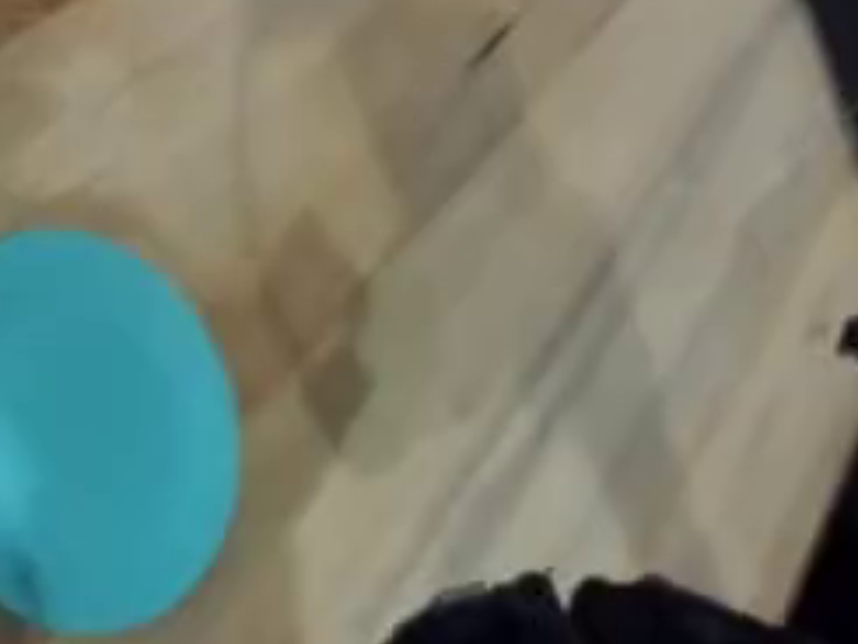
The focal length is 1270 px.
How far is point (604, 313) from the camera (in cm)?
58.4
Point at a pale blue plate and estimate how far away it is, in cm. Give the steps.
Position in the image: (64, 411)
Edge pixels: (71, 232), (71, 631)
Apparent size = 631 - 232 = 399 px
Actual size ≈ 11.4 cm
Depth = focal length × actual size / apparent size = 1270 × 11.4 / 399 = 36.3 cm
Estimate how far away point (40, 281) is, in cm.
35.9
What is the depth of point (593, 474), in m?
0.565
